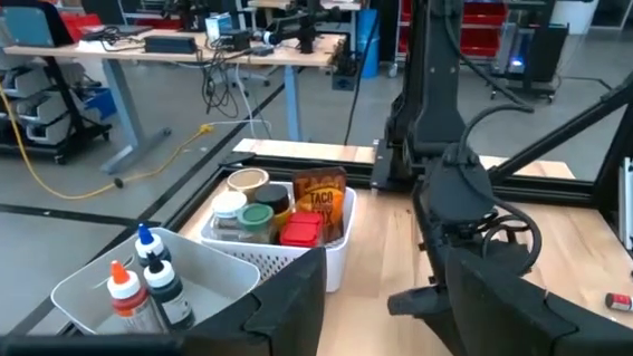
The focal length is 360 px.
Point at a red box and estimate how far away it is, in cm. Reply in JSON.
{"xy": [301, 228], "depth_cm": 47.1}
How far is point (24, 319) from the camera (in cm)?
144.8
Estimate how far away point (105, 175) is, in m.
2.39
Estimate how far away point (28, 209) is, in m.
2.06
